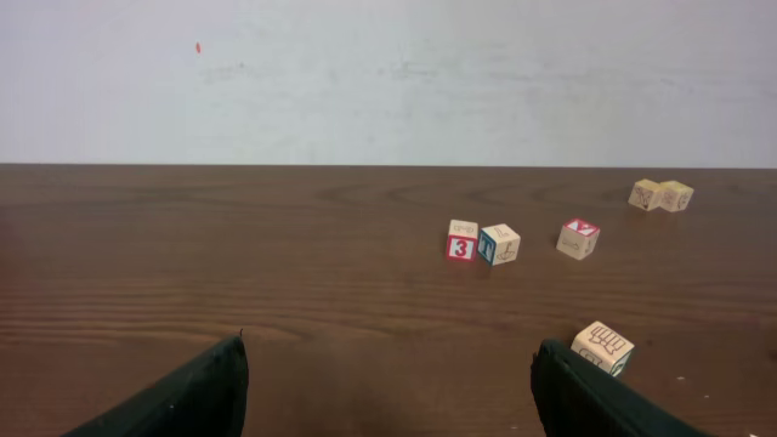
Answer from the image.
**how much left or right till im lined up with the block located at (500, 238)**
110 millimetres right

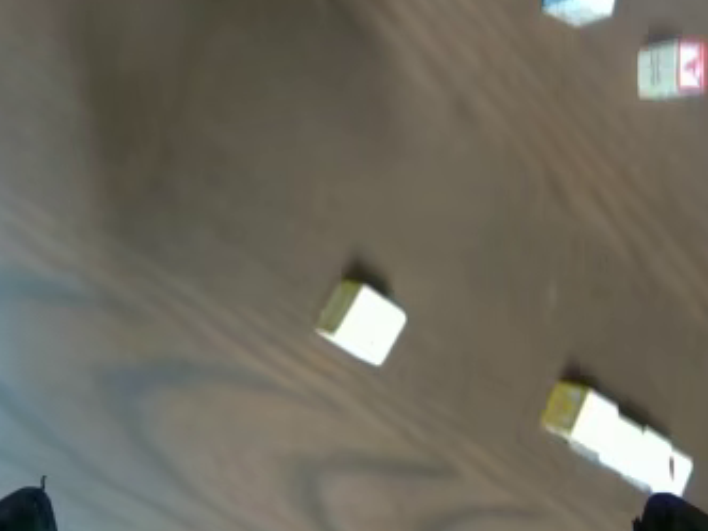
**how much left or right till im lined up with the block located at (363, 320)**
9 millimetres right

